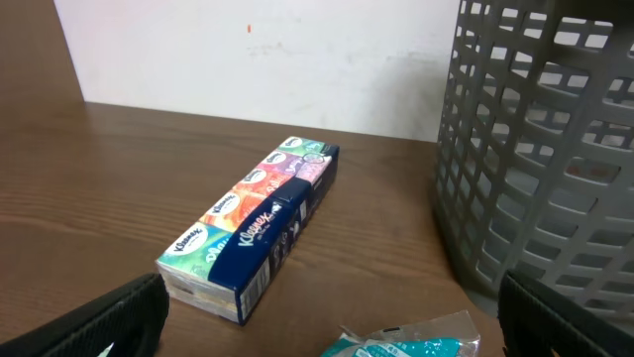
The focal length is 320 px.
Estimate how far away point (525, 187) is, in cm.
21.9
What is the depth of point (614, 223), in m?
0.19
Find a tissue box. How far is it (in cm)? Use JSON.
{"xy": [221, 262], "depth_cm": 25.2}
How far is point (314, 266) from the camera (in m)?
0.33
